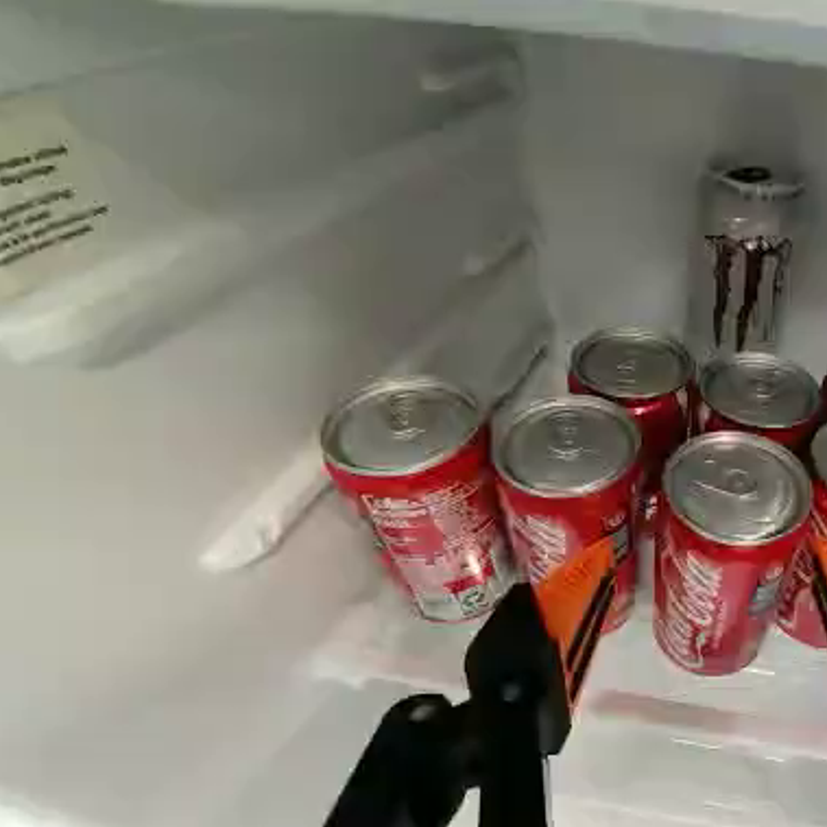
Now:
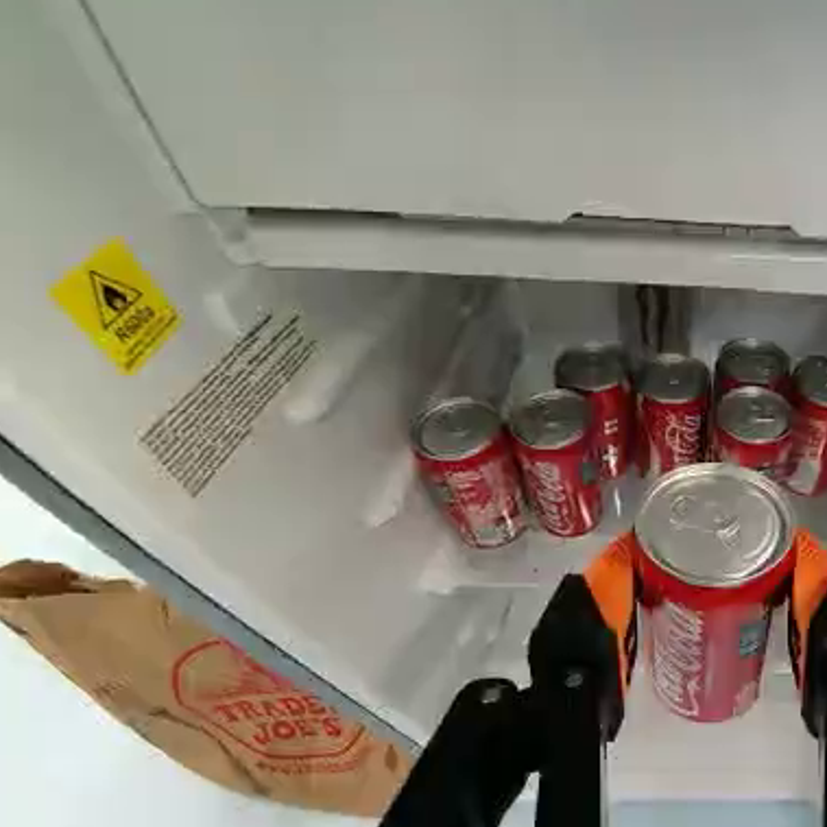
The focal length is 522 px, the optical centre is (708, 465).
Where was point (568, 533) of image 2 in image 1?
hidden
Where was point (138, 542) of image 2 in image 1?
out of view
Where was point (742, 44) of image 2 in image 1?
out of view
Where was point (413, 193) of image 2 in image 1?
out of view
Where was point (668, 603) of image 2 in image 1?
moved
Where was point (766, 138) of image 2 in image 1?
out of view
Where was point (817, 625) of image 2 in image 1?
on the gripper
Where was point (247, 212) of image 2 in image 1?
out of view
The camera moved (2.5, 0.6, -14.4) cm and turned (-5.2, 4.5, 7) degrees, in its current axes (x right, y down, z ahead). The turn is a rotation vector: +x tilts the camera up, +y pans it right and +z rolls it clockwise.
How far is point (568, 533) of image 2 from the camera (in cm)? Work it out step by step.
Match in image 1: hidden, so can't triangulate
Estimated depth ≈ 38.3 cm
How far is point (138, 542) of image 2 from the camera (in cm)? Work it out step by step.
Match in image 1: out of view, so can't triangulate
Estimated depth ≈ 18.1 cm
